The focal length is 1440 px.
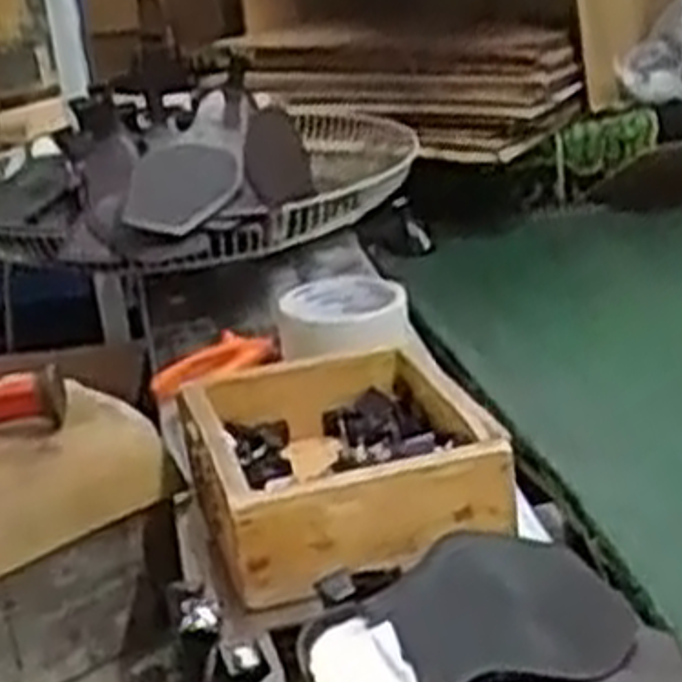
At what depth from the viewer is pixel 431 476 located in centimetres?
74.6

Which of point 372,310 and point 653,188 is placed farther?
point 653,188

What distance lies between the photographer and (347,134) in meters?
1.60

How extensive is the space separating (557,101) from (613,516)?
853 mm

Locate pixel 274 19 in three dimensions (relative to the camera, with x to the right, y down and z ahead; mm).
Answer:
(-88, -431, 1956)

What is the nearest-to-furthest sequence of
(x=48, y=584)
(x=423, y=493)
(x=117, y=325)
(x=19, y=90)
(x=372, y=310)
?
(x=423, y=493)
(x=48, y=584)
(x=372, y=310)
(x=117, y=325)
(x=19, y=90)

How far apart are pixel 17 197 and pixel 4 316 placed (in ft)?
1.61

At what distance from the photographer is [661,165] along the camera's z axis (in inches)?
66.42

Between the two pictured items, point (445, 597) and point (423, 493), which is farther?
point (423, 493)

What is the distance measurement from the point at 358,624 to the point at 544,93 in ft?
3.91

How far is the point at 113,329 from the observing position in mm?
1547

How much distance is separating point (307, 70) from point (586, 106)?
33.7cm

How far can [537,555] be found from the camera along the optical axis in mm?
650

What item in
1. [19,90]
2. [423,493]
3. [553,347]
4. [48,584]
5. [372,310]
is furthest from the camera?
[19,90]

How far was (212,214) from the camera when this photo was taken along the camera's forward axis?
3.861 ft

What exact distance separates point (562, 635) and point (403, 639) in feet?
0.35

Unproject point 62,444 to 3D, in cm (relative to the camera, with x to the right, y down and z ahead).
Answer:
(-17.1, 6.4, 90.9)

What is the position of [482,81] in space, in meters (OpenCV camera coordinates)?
(0.156, -0.286, 1.587)

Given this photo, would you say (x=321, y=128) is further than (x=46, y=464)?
Yes

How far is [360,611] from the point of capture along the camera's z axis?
0.51m

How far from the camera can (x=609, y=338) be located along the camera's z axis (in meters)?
1.20

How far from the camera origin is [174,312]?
4.603 ft

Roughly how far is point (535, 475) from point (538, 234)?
0.71m
